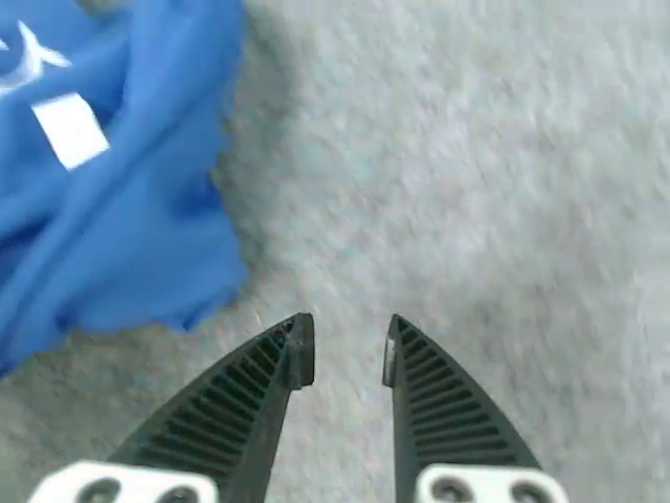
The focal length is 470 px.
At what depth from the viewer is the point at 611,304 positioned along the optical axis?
8.77 inches

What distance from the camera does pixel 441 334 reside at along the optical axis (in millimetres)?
216

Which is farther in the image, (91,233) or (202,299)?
(202,299)

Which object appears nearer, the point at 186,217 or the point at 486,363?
the point at 186,217

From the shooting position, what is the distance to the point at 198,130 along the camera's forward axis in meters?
0.161

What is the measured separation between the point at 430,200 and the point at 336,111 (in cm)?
5.6

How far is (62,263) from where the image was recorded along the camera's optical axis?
14.5 centimetres

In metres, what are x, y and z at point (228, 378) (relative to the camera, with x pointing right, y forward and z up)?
(-0.025, 0.102, -0.027)

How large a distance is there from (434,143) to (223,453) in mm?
160

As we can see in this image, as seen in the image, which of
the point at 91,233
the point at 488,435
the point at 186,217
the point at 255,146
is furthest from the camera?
the point at 255,146

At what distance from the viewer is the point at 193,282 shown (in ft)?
0.575

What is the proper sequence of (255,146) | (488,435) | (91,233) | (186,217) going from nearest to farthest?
(488,435) < (91,233) < (186,217) < (255,146)

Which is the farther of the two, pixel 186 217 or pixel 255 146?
pixel 255 146

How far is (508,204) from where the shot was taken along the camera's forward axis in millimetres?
212

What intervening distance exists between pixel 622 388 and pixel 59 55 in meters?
0.269

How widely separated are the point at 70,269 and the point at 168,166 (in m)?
0.044

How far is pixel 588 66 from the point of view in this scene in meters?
0.207

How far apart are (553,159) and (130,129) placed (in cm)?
17.2

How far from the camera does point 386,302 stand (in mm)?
212

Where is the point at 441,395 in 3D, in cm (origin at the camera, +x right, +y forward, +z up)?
(2.0, 9.8, -3.0)

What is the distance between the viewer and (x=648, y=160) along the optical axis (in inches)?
8.47

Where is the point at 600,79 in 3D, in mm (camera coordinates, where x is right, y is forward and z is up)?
(112, 208, 76)

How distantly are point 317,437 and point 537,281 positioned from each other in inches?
4.88
